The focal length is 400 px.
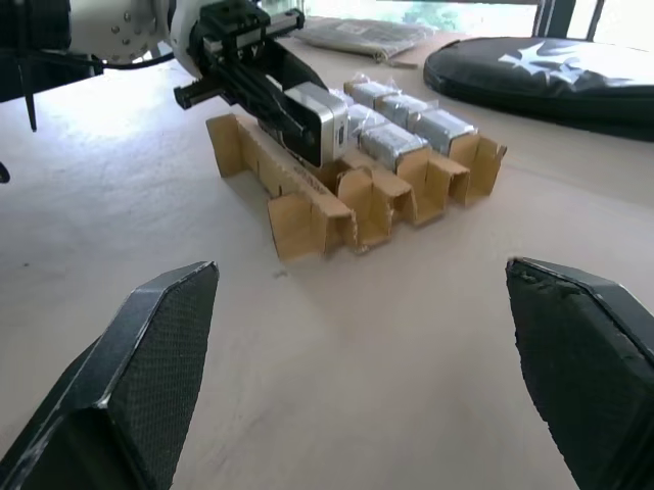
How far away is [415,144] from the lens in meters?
0.265

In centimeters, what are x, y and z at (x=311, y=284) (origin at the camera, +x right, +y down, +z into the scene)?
(-0.7, 2.4, 23.3)

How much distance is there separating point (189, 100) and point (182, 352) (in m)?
0.237

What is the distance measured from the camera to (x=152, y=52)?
321 millimetres

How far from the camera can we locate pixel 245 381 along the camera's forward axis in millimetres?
184

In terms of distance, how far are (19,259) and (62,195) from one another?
0.086 m

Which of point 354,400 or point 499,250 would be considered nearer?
point 354,400

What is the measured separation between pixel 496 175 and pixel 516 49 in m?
0.269

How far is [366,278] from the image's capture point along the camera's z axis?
0.232 meters

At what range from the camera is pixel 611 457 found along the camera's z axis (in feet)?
0.204

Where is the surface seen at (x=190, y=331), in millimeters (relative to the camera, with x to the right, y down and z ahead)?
(-27, 18, 83)

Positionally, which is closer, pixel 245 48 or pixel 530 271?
pixel 530 271

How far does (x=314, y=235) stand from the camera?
0.824ft

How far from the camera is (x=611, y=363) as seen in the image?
62mm

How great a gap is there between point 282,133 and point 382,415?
0.605 feet

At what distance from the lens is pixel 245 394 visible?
0.179 meters

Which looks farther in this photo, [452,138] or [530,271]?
[452,138]

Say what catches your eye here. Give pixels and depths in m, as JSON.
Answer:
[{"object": "cardboard", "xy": [307, 218], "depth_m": 0.247}]
